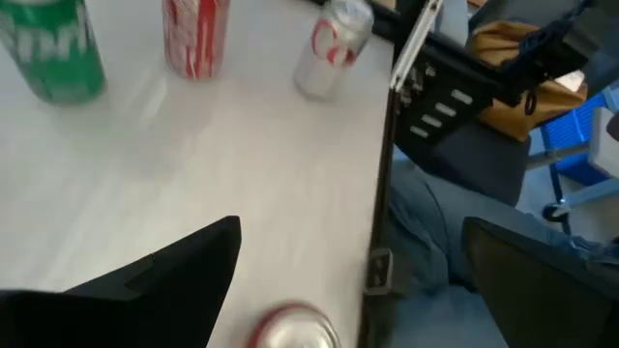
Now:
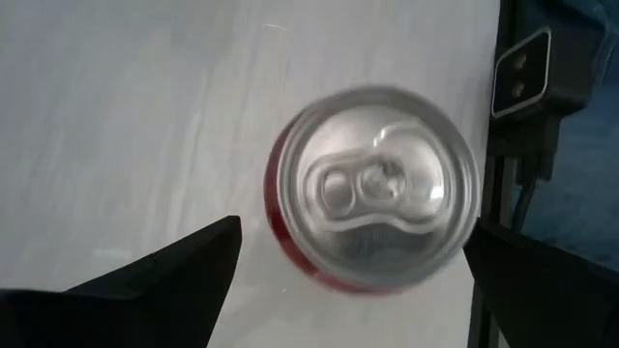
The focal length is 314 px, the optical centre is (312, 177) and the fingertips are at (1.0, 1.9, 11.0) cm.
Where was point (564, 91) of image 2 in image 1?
[398, 288]
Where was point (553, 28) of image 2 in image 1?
[393, 253]
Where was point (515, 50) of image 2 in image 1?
[377, 254]
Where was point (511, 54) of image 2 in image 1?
[374, 256]
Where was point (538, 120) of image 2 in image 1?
[386, 299]
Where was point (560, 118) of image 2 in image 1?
[396, 300]
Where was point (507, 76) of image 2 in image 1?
[373, 267]
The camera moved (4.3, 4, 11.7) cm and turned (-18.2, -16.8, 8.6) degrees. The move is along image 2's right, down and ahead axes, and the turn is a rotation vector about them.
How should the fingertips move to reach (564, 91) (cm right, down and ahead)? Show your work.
Same point in image 1: (398, 288)
Lens distortion: small
Corrected for the turn = (398, 288) rotated by (18.2, 16.8, -8.6) degrees = (511, 169)
Disparity in y = 169 - 91 = 78 px
Pixels from centre = 169 - 177 = -8 px
Depth = (focal length * move down - pixels from centre * move ahead) / disparity = (314 * 4 - (-8) * 11.7) / 78 = (1256 - (-93.6)) / 78 = 1349.6 / 78 = 17.3 cm
Right of the camera: about 14.1 cm
Down from the camera: about -4.8 cm
Offset = (right, down, depth) - fingertips = (14.1, -4.8, 17.3) - (1.0, 1.9, 11.0) = (13.1, -6.7, 6.3) cm
If I closed now, would that point be between the fingertips? no
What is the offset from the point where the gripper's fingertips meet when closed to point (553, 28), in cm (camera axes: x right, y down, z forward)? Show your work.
Same point in image 1: (393, 253)
Lens distortion: small
Corrected for the turn = (393, 253) rotated by (18.2, 16.8, -8.6) degrees = (504, 133)
Disparity in y = 133 - 28 = 105 px
Pixels from centre = 133 - 177 = -44 px
Depth = (focal length * move down - pixels from centre * move ahead) / disparity = (314 * 4 - (-44) * 11.7) / 105 = (1256 - (-514.8)) / 105 = 1770.8 / 105 = 16.9 cm
Right of the camera: about 13.1 cm
Down from the camera: about -8.2 cm
Offset = (right, down, depth) - fingertips = (13.1, -8.2, 16.9) - (1.0, 1.9, 11.0) = (12.1, -10.1, 5.9) cm
If I closed now, would that point be between the fingertips? no
